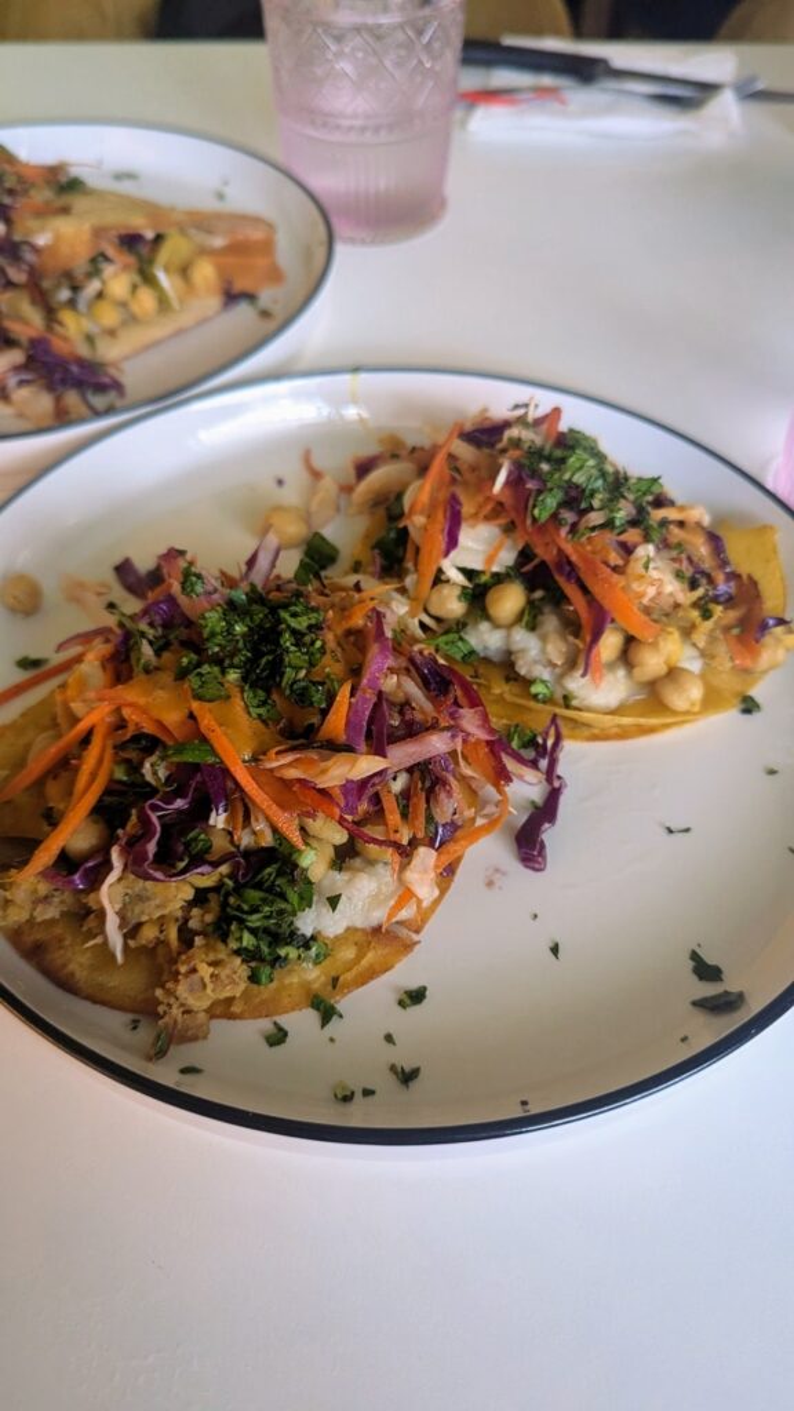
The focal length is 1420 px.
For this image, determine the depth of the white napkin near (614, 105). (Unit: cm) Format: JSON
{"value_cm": 81.8}
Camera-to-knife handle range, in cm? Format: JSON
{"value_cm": 81.4}
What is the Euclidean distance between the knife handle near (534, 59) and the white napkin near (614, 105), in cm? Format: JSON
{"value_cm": 5.2}
